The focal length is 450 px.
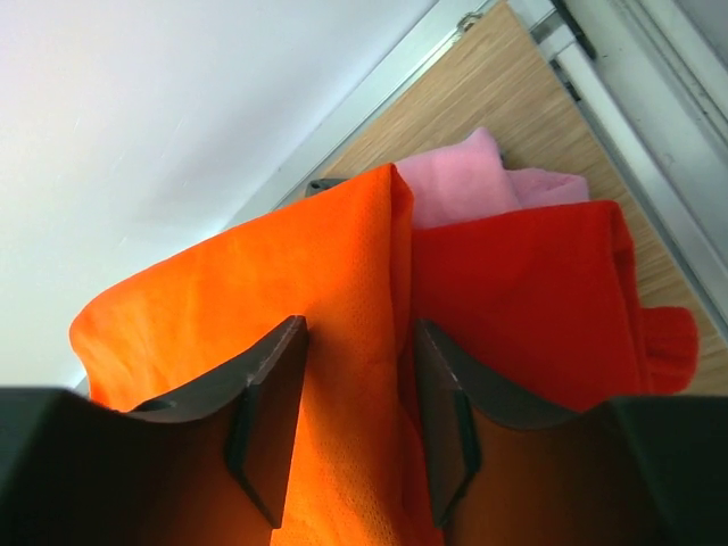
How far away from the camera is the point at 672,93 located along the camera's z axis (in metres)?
0.20

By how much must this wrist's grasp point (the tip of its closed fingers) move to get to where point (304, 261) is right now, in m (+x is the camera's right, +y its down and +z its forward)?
(-0.018, -0.022, 0.001)

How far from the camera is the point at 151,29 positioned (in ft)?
0.62

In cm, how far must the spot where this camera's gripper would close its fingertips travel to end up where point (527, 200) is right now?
7.7

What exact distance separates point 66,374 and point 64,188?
15.69 inches

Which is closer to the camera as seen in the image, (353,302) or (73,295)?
(353,302)

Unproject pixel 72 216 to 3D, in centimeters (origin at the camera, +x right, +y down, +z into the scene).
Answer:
(-18.7, -3.6, 28.1)

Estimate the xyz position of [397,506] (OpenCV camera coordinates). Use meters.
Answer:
(0.008, 0.060, 0.114)

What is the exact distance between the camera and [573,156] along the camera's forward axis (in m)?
0.19

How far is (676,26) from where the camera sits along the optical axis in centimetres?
19.9

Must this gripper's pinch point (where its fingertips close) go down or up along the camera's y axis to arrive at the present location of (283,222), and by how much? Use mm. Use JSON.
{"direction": "up", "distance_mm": 36}

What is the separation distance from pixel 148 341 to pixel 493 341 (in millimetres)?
156

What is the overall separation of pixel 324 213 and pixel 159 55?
124mm

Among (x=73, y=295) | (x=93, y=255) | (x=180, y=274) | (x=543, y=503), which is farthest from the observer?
(x=73, y=295)

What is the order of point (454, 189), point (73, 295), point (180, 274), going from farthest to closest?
1. point (73, 295)
2. point (180, 274)
3. point (454, 189)

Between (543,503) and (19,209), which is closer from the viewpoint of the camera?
(543,503)

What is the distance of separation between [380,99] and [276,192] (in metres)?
0.10

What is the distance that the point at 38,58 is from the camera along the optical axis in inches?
7.11

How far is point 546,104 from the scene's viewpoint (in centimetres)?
19.4

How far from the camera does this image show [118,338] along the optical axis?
21.6 centimetres

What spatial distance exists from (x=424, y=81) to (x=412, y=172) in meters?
0.08

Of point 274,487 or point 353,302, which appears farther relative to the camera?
point 353,302

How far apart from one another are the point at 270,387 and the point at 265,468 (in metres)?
0.01

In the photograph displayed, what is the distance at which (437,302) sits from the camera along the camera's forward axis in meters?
0.14

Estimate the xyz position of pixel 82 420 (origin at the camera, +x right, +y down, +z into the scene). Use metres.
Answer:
(-0.023, 0.012, 0.036)

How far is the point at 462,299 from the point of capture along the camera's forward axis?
0.454ft

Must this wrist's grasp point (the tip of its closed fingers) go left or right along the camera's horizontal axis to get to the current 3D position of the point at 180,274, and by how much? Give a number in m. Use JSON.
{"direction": "left", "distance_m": 0.080}
